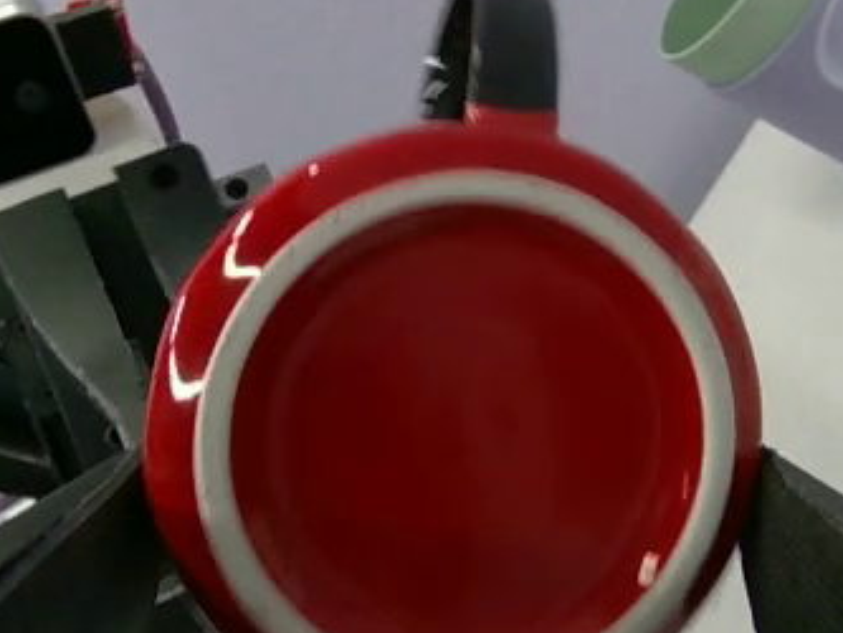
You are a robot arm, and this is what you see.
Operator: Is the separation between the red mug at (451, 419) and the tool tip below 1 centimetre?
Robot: no
